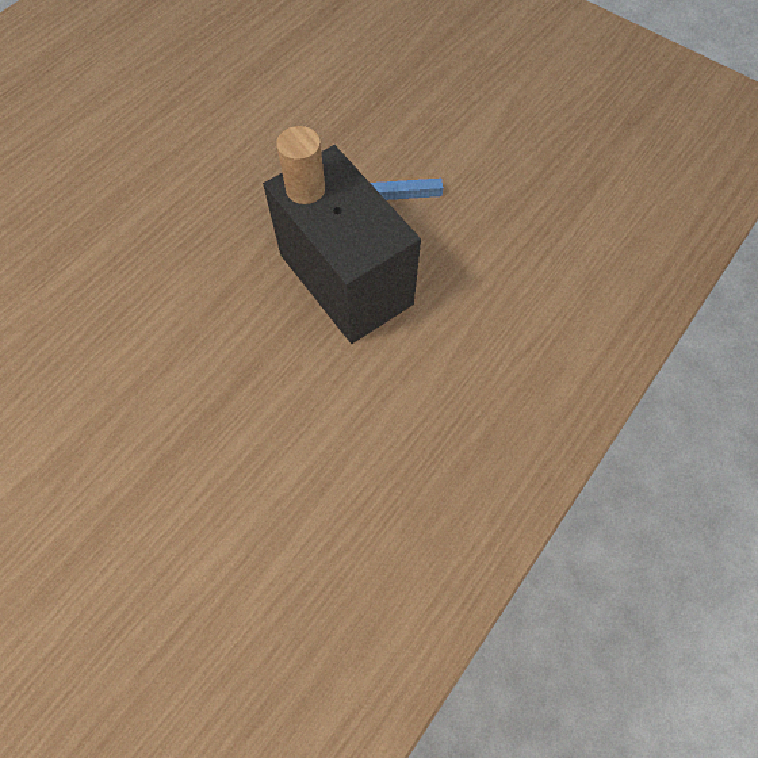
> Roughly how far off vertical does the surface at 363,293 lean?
0°
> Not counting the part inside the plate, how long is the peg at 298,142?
3.8 centimetres
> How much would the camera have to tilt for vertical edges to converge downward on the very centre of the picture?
24°
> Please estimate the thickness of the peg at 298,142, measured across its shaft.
2.5 centimetres
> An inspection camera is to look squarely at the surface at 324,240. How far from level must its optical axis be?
90°
